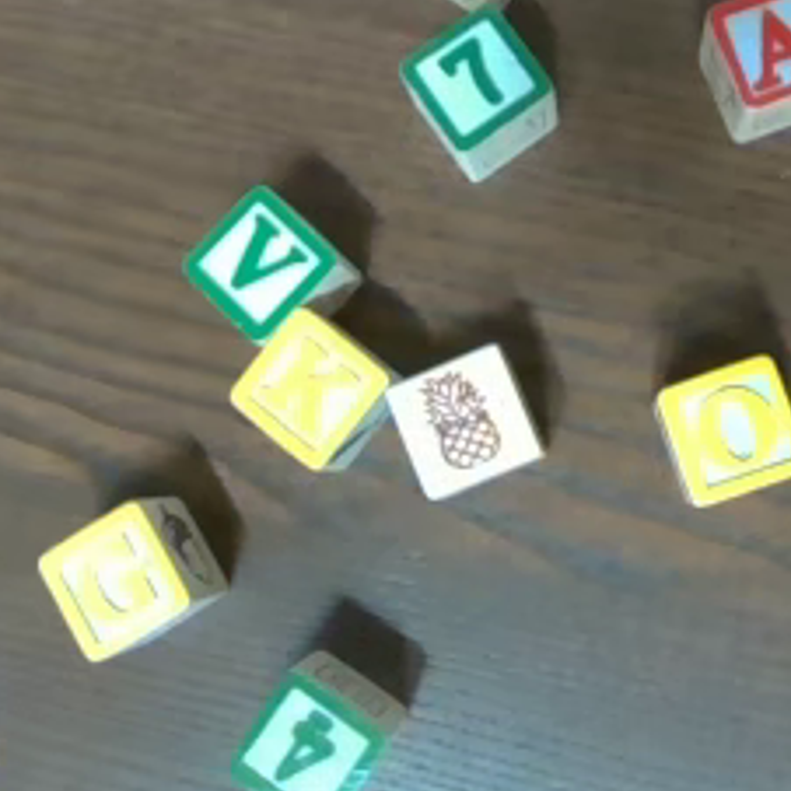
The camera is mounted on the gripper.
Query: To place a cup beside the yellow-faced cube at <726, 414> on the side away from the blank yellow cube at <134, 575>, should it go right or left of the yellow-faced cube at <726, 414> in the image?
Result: right
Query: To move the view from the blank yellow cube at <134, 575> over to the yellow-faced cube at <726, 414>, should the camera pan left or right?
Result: right
